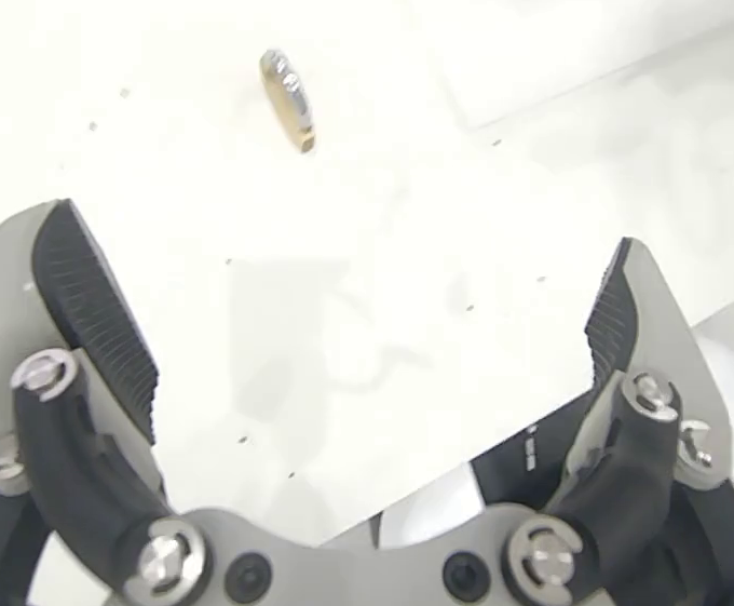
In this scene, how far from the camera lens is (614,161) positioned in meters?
0.292

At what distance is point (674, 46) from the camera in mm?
288

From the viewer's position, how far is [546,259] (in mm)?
294

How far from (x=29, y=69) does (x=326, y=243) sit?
17.5cm

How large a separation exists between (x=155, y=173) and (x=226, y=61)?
0.227 feet

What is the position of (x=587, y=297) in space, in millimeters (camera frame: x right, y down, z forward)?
(128, -3, 300)

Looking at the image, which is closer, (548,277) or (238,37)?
(238,37)

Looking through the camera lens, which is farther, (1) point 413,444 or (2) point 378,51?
(1) point 413,444

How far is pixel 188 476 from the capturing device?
0.281 metres

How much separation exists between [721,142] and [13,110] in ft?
1.322

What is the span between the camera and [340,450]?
0.290 metres

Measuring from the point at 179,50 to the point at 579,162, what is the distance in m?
0.230

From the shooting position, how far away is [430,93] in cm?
27.2

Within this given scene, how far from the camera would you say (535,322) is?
0.297 meters

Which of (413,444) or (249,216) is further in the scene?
(413,444)

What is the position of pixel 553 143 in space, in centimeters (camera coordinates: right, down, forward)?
(10.7, -9.1, 28.6)

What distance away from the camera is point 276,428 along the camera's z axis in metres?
0.284

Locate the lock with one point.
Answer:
[291, 103]
